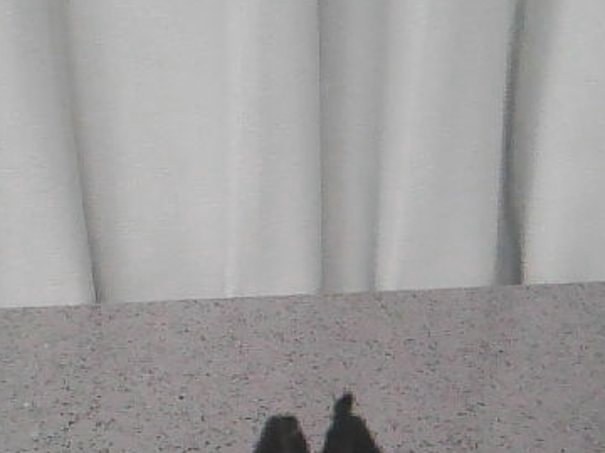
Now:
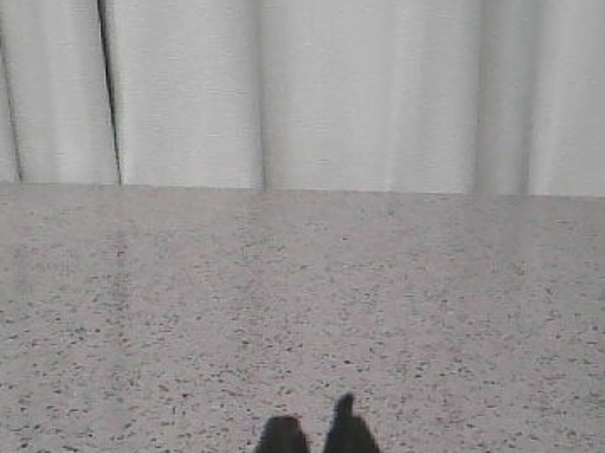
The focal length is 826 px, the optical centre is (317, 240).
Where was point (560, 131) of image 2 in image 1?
[405, 232]
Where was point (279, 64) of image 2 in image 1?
[104, 167]
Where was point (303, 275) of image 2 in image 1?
out of view
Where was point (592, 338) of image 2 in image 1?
out of view
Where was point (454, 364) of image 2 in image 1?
out of view
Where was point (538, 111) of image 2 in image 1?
[383, 212]
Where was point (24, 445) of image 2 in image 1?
out of view
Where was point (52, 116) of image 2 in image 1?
out of view
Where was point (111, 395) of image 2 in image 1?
out of view
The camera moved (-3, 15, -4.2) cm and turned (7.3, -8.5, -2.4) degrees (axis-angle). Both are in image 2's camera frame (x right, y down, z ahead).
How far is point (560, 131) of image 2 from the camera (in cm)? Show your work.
Match in image 1: (405, 232)
Lens distortion: small
With the camera's turn undone = (405, 232) rotated by (-7.3, 8.5, 2.4) degrees = (531, 346)
Shift in y = 346 - 131 = 215 px
Pixels from centre = 346 - 240 = 106 px
Depth = (focal length * move down - pixels from centre * move ahead) / shift = (826 * 15 - 106 * (-4.2)) / 215 = (12390 - (-445.2)) / 215 = 12835.2 / 215 = 59.7 cm
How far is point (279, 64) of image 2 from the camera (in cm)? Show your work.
Match in image 1: (104, 167)
Lens distortion: small
With the camera's turn undone = (104, 167) rotated by (-7.3, 8.5, 2.4) degrees = (232, 267)
Shift in y = 267 - 64 = 203 px
Pixels from centre = 267 - 240 = 27 px
Depth = (focal length * move down - pixels from centre * move ahead) / shift = (826 * 15 - 27 * (-4.2)) / 203 = (12390 - (-113.4)) / 203 = 12503.4 / 203 = 61.6 cm
